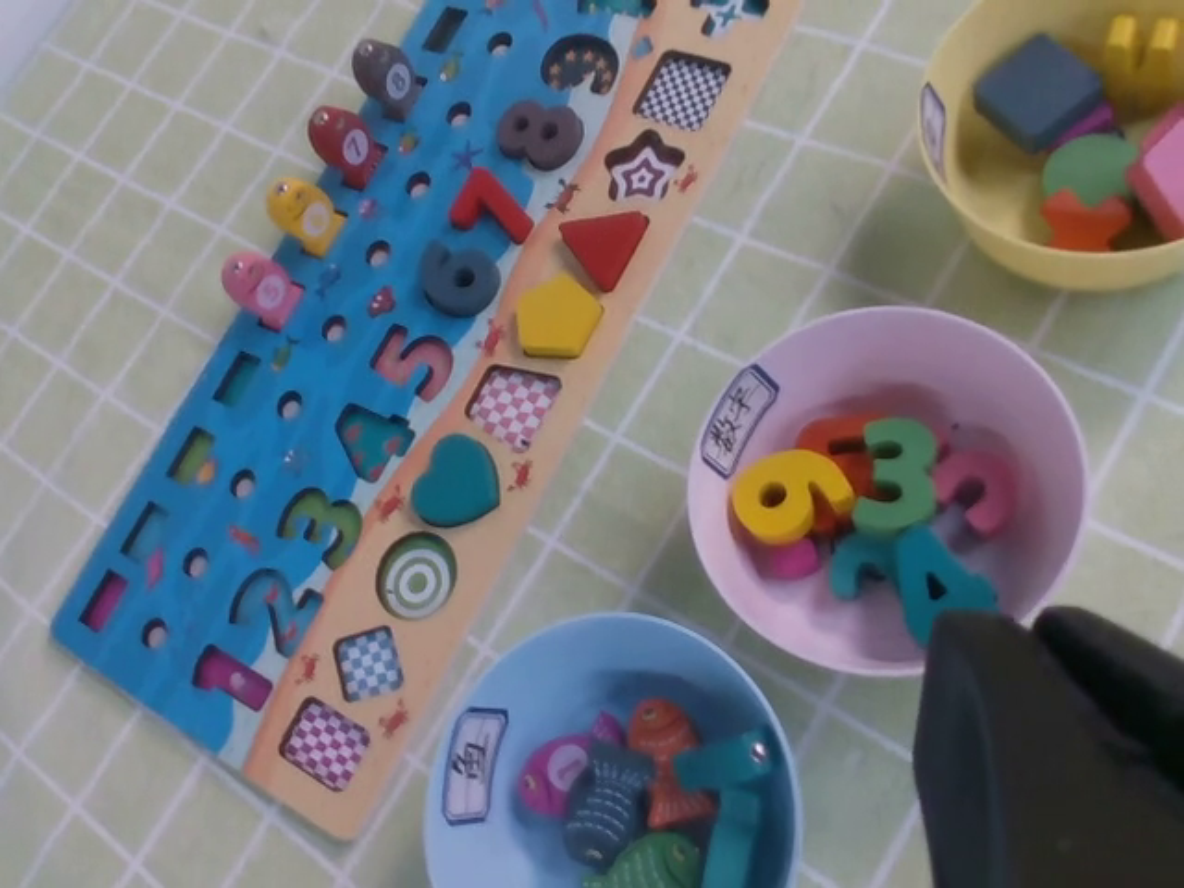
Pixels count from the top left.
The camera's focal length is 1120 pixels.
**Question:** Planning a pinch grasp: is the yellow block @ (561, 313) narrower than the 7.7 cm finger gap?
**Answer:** Yes.

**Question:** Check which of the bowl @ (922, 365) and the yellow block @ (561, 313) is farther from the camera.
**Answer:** yellow block

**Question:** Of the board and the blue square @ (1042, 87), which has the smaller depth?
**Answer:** blue square

